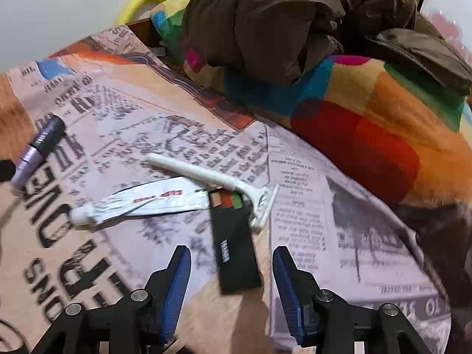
Query: Would turning the camera left reduce the error in centring the purple tube at (39, 150)?
Result: yes
Query: Would moving the gripper rightward in the image take it from the purple tube at (39, 150) toward the black flat packet at (236, 248)?
Result: yes
Query: If you spun the picture half a turn, which of the flattened white toothpaste tube at (140, 204) or the purple tube at (39, 150) would sit higher in the frame?
Result: the flattened white toothpaste tube
